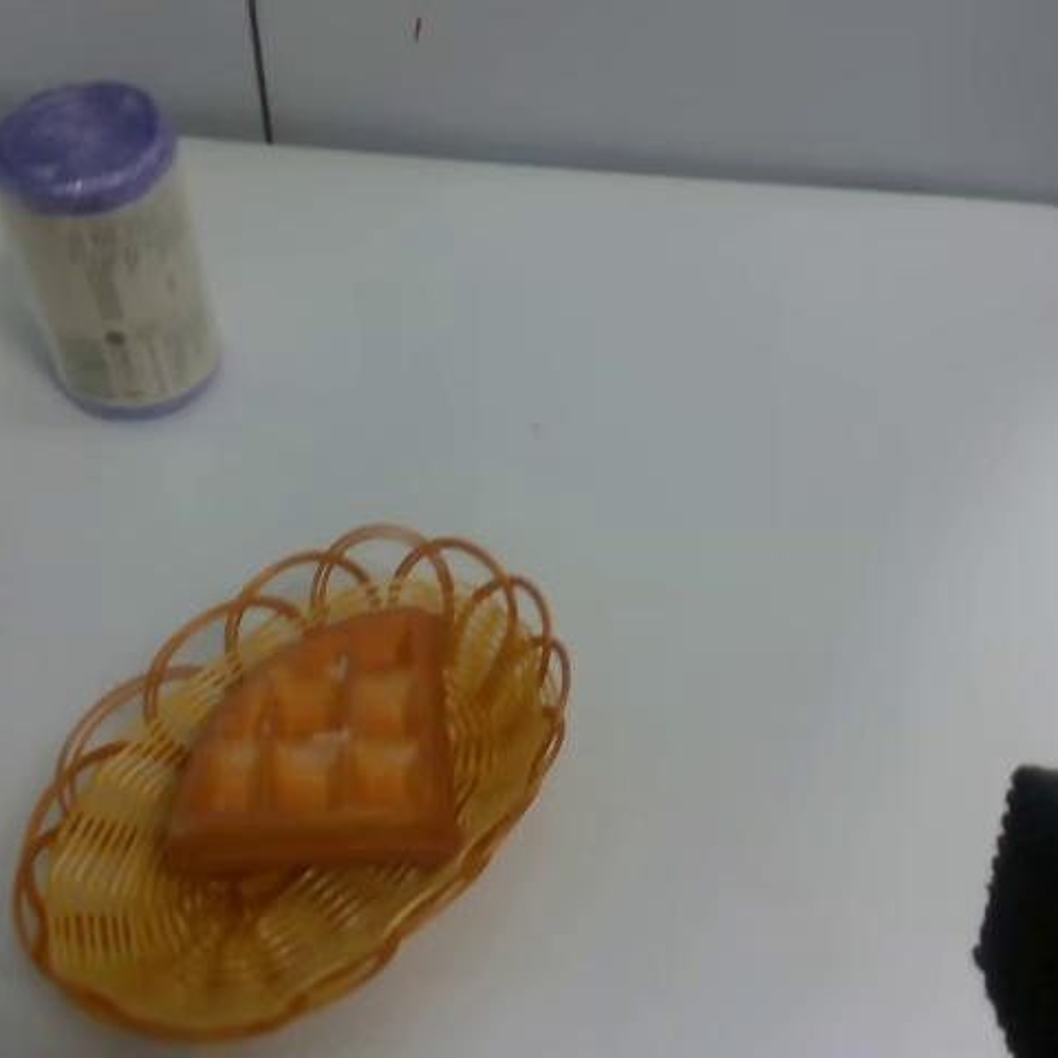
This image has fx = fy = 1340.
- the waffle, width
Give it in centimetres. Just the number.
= 7.2
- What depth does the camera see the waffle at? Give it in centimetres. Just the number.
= 38.1
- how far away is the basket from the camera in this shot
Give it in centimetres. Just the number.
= 42.2
